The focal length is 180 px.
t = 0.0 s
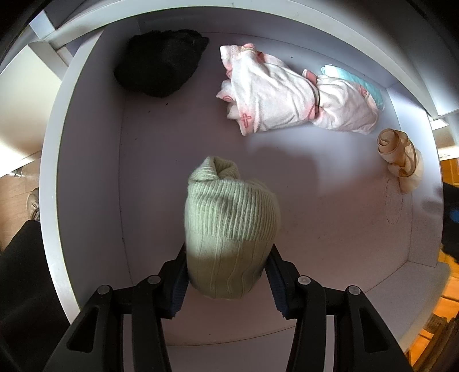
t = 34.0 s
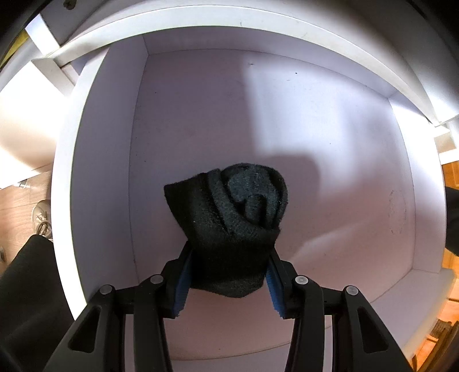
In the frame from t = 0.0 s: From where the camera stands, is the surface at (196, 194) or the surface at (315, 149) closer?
The surface at (196, 194)
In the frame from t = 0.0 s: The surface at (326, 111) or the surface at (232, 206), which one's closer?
The surface at (232, 206)
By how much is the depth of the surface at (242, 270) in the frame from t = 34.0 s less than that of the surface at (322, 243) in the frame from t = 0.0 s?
6.3 centimeters
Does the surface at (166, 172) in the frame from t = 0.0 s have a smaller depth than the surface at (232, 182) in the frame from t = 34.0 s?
No
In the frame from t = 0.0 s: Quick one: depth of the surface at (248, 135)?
15.1 centimeters
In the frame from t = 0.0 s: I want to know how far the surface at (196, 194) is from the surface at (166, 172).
7.7 centimeters
